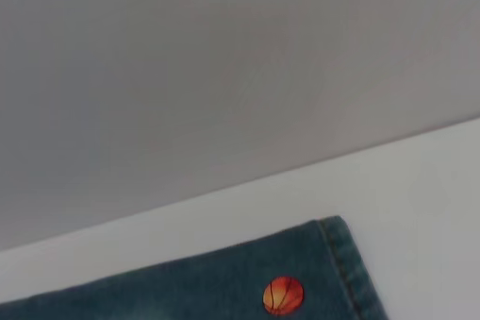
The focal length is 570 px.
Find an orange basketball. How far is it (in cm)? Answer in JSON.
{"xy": [284, 296], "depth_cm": 38.0}
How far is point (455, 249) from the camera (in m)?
0.380
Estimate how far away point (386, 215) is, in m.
0.418
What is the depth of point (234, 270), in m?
0.410
